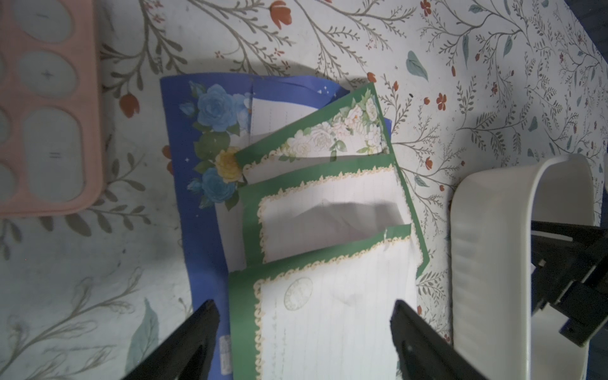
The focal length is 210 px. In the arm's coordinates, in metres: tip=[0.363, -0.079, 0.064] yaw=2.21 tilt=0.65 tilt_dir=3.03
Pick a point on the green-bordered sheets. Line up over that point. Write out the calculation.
Green-bordered sheets: pixel (328, 213)
Spot straight below the gripper: (283, 288)
Offset right in the image: about 0.036 m
Offset up in the image: about 0.035 m
Image right, in the arm's axes = (cos(yaw), sin(yaw)) = (cos(2.21), sin(2.21)) = (-0.597, 0.803)
Image up, in the arm's axes = (-sin(yaw), cos(yaw)) = (-0.803, -0.597)
Move = offset right * image right + offset up * image up = 0.036 * (-0.597, 0.803) + 0.035 * (-0.803, -0.597) = (-0.050, 0.008) m
Target = tip + move = (0.363, -0.079) + (-0.050, 0.008) = (0.313, -0.071) m
Length of the move = sqrt((-0.050)^2 + 0.008^2) = 0.051 m
Lined up to begin with (within 0.02 m)? 0.051 >= 0.02, so no
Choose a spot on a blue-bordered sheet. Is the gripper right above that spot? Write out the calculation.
Blue-bordered sheet: pixel (197, 184)
Spot straight below the gripper: (283, 288)
Offset right in the image: about -0.041 m
Offset up in the image: about 0.053 m
Image right, in the arm's axes = (cos(yaw), sin(yaw)) = (cos(2.21), sin(2.21)) = (-0.597, 0.803)
Image up, in the arm's axes = (-sin(yaw), cos(yaw)) = (-0.803, -0.597)
Move = offset right * image right + offset up * image up = -0.041 * (-0.597, 0.803) + 0.053 * (-0.803, -0.597) = (-0.018, -0.065) m
Target = tip + move = (0.363, -0.079) + (-0.018, -0.065) = (0.345, -0.144) m
Length of the move = sqrt((-0.018)^2 + (-0.065)^2) = 0.067 m
Lined up (within 0.02 m)? 0.067 >= 0.02, so no
